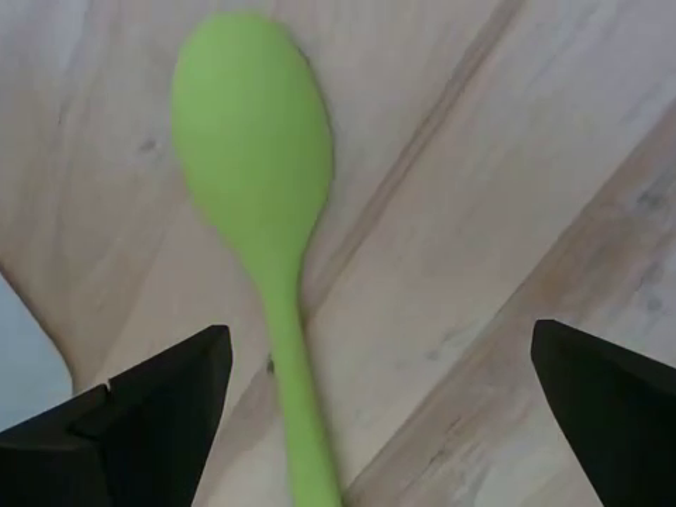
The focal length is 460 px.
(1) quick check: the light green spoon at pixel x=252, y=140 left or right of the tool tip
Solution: left
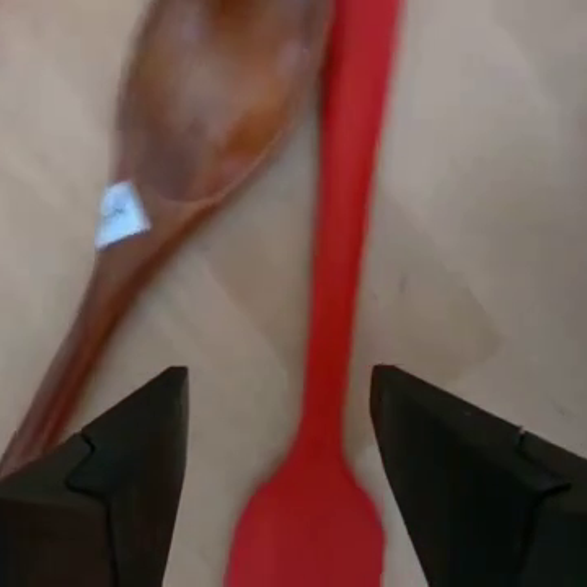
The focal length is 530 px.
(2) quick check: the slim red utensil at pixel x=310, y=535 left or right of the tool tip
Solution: right
